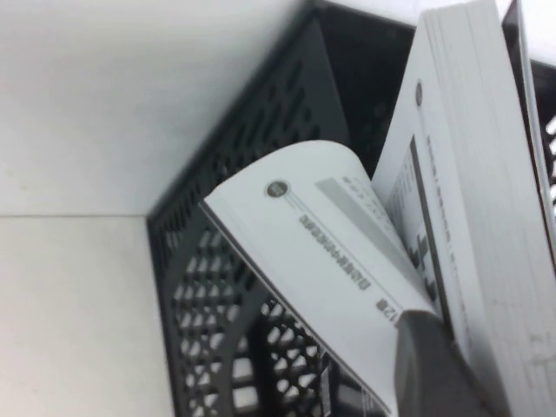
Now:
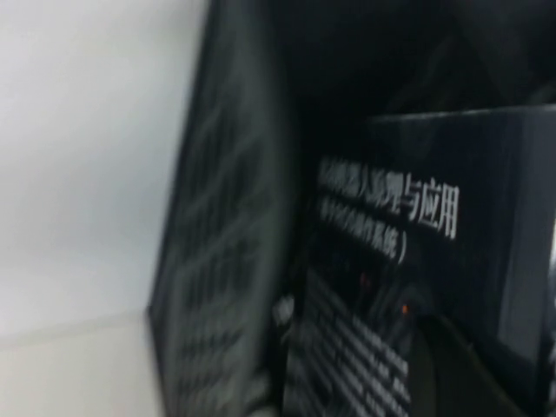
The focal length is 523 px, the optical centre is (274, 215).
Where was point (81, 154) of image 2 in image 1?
[162, 79]
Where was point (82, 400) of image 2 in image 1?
[96, 271]
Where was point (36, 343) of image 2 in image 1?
[60, 221]
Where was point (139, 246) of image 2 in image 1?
[168, 157]
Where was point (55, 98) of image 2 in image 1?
[165, 36]
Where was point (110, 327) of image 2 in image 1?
[120, 219]
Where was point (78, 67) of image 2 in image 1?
[191, 19]
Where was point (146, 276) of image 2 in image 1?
[162, 182]
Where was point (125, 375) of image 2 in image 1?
[130, 258]
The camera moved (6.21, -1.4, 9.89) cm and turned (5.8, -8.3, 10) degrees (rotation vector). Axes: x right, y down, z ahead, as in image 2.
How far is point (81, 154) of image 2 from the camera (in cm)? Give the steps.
In image 1: (162, 79)
Lens distortion: small
Corrected for the turn = (162, 79) rotated by (-5.8, 8.3, -10) degrees = (224, 150)
Parallax in x = 224 - 81 = 143 px
Pixels from centre = 224 - 274 = -50 px
Depth = (focal length · move right - pixels from centre · move ahead) / parallax = (523 · 6.21 - (-50) · 9.89) / 143 = (3247.83 - (-494.5)) / 143 = 3742.33 / 143 = 26.2 cm
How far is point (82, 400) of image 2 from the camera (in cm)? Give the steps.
In image 1: (96, 271)
Lens distortion: small
Corrected for the turn = (96, 271) rotated by (-5.8, 8.3, -10) degrees = (191, 345)
Parallax in x = 191 - 82 = 109 px
Pixels from centre = 191 - 274 = -83 px
Depth = (focal length · move right - pixels from centre · move ahead) / parallax = (523 · 6.21 - (-83) · 9.89) / 109 = (3247.83 - (-820.87)) / 109 = 4068.7 / 109 = 37.3 cm
